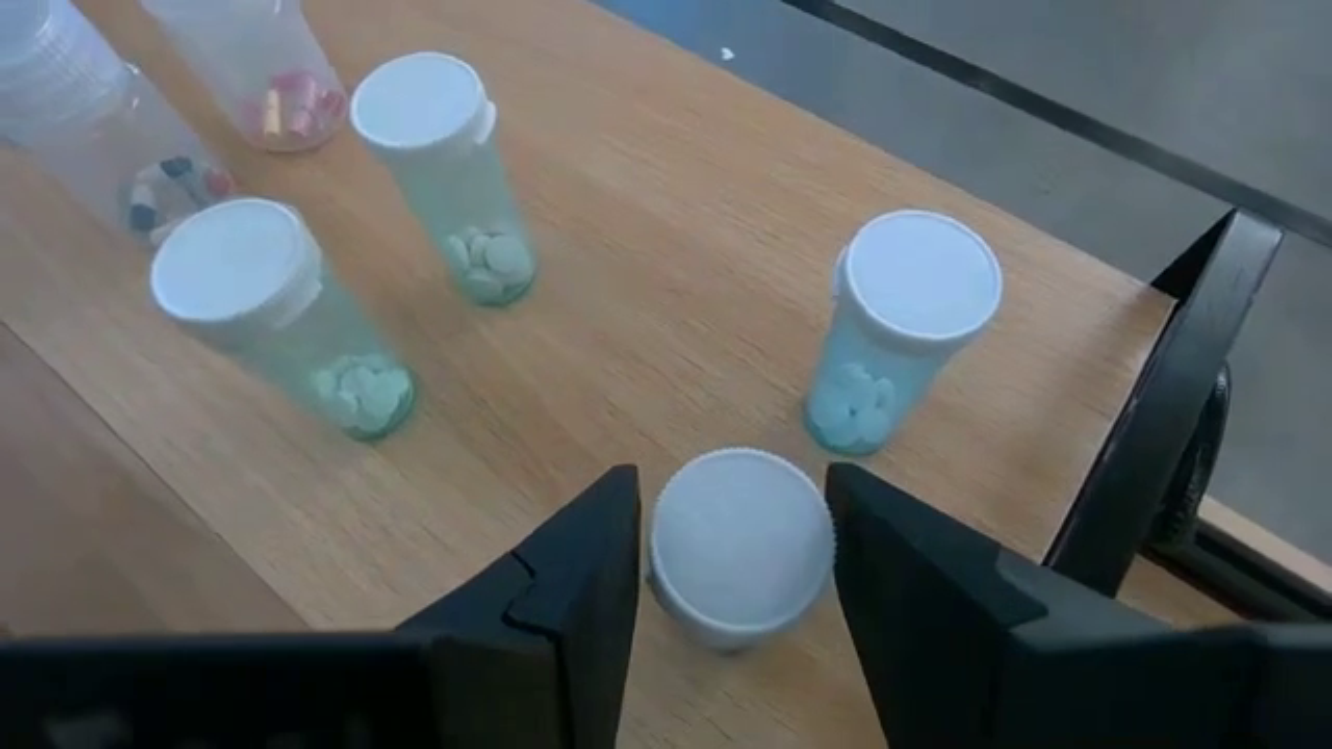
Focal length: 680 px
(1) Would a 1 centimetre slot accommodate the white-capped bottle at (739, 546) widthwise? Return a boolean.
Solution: false
